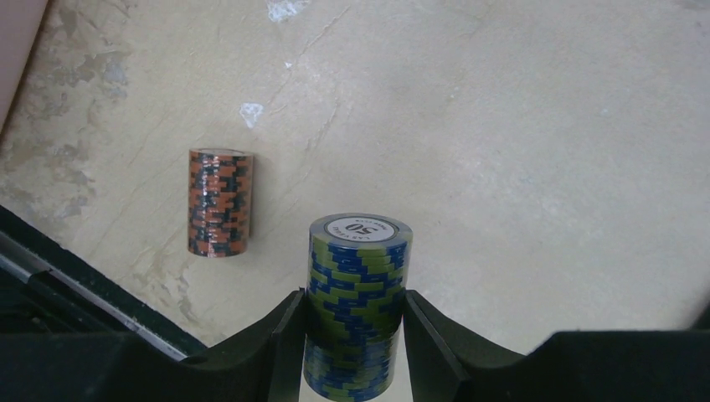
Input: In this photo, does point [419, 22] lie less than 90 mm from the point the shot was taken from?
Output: no
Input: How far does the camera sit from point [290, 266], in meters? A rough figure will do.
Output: Maybe 0.27 m.
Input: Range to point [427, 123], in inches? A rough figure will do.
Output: Looks like 9 in.
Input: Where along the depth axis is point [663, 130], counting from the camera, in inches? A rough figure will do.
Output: About 8 in from the camera.
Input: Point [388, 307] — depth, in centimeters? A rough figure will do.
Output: That's 12 cm.
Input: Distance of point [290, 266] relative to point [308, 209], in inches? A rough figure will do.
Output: They're about 2 in apart.
